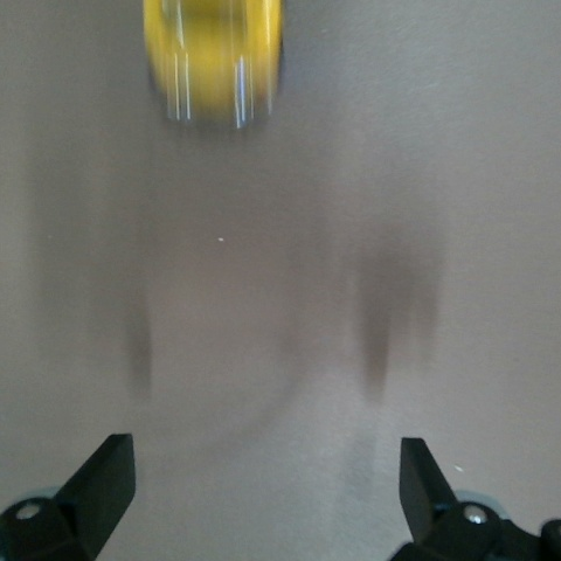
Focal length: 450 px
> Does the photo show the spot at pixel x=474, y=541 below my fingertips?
yes
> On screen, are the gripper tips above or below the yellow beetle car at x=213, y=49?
below
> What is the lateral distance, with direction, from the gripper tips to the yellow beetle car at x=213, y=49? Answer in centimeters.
left by 1.8
